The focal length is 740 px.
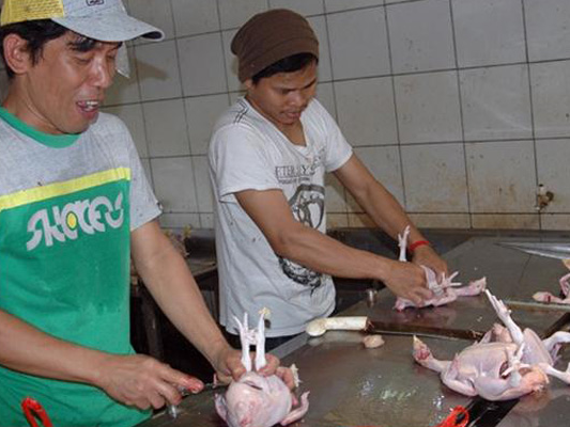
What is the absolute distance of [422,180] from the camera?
10.1 ft

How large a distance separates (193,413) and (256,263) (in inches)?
31.1

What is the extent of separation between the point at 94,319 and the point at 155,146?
2260 millimetres

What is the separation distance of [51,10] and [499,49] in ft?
6.09

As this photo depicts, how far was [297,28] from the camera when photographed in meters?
2.16

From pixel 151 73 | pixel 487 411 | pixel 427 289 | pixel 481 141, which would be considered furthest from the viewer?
pixel 151 73

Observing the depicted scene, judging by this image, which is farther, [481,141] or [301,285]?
[481,141]

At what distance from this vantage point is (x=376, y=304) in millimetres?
2166

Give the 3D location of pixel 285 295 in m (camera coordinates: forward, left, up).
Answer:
(2.29, 0.00, -0.25)

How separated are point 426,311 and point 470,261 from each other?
480mm

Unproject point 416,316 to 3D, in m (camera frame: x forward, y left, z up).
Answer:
(2.03, -0.36, -0.28)

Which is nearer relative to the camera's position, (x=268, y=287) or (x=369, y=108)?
(x=268, y=287)

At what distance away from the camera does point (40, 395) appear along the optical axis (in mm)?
1655

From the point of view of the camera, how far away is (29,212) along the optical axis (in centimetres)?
155

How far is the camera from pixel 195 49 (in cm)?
358

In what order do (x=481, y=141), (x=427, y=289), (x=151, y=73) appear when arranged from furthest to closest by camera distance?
1. (x=151, y=73)
2. (x=481, y=141)
3. (x=427, y=289)

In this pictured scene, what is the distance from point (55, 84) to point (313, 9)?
6.06 feet

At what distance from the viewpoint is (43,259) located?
1.59 metres

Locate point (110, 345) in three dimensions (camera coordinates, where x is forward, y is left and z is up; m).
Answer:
(1.74, 0.41, -0.31)

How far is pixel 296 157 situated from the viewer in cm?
232

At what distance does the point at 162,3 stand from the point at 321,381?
2504mm

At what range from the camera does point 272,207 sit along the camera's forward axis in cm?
216

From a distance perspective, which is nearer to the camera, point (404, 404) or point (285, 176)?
point (404, 404)
